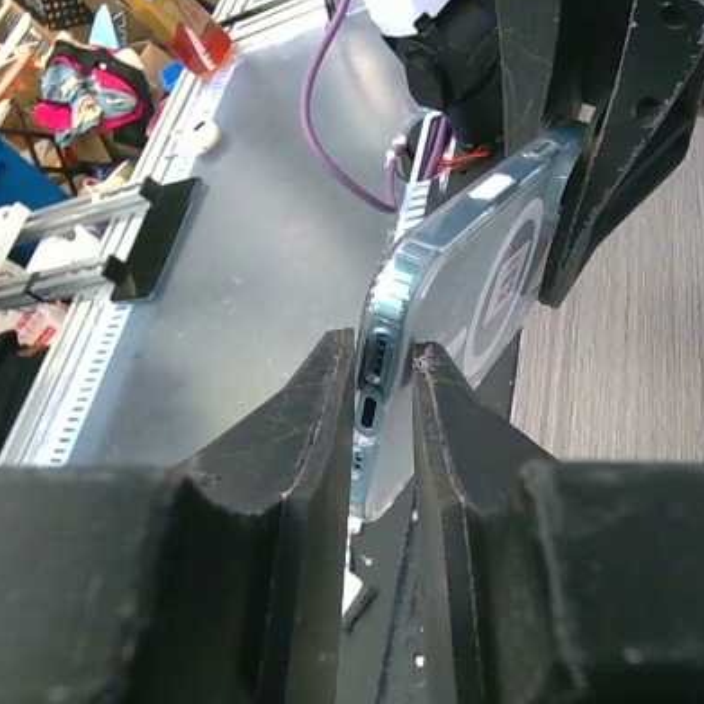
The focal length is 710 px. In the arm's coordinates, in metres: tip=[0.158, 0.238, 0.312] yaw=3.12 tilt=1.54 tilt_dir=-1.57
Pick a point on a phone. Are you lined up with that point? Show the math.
Phone: pixel (456, 285)
Spot straight below the gripper: (383, 356)
Error right in the image ≈ 0.014 m
Error up in the image ≈ 0.019 m
Image right, in the arm's axes = (cos(yaw), sin(yaw)) = (cos(3.12), sin(3.12)) = (-1.000, 0.022)
Image up, in the arm's axes = (-sin(yaw), cos(yaw)) = (-0.022, -1.000)
Move = error right * image right + error up * image up = 0.014 * (-1.000, 0.022) + 0.019 * (-0.022, -1.000) = (-0.014, -0.019) m
Target = tip + move = (0.158, 0.238) + (-0.014, -0.019) = (0.144, 0.219) m
Distance to move = sqrt((-0.014)^2 + (-0.019)^2) = 0.024 m
Lined up (within 0.02 m)? 0.024 >= 0.02, so no
